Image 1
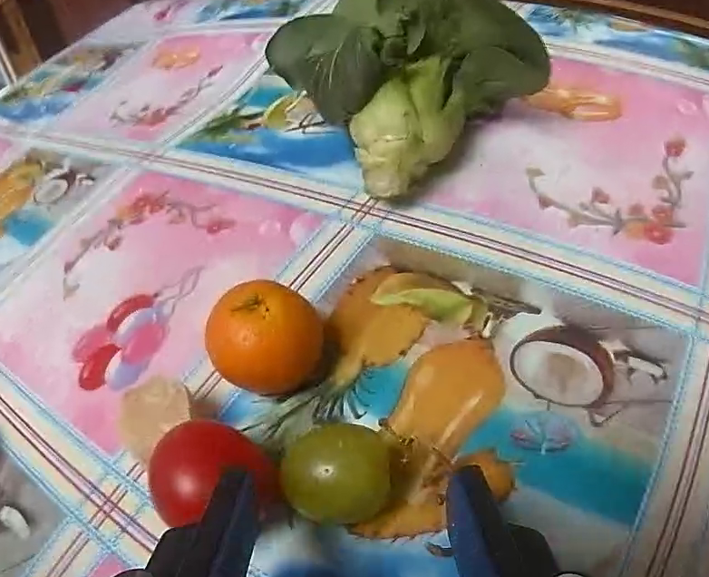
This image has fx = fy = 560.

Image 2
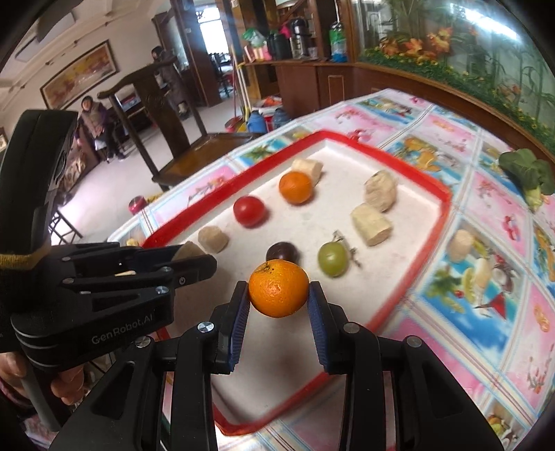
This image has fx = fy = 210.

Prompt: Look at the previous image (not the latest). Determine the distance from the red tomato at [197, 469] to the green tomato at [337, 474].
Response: 33 mm

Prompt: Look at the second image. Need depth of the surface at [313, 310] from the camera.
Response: 101 mm

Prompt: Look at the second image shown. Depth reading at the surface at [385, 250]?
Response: 174 mm

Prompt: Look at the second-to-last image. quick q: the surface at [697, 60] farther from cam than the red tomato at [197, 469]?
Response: Yes

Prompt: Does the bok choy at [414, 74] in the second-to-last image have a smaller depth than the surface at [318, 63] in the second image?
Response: Yes

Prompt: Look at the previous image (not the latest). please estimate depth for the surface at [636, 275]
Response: 177 mm

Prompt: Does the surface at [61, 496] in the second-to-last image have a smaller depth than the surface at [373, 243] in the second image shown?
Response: Yes

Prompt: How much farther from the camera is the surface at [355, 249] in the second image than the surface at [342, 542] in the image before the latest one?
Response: 50 mm

